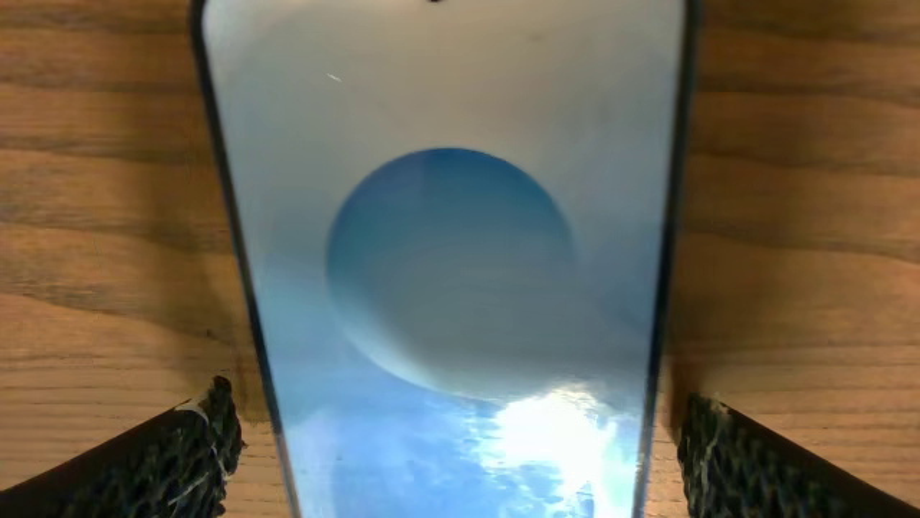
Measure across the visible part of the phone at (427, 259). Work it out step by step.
Real size ≈ 8.1 cm
Edges: (240, 259), (670, 259)
Size in pixels = 670 - 240 = 430 px
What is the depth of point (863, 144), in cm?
8.0
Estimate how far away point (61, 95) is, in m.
0.080
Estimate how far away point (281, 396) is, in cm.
9.8
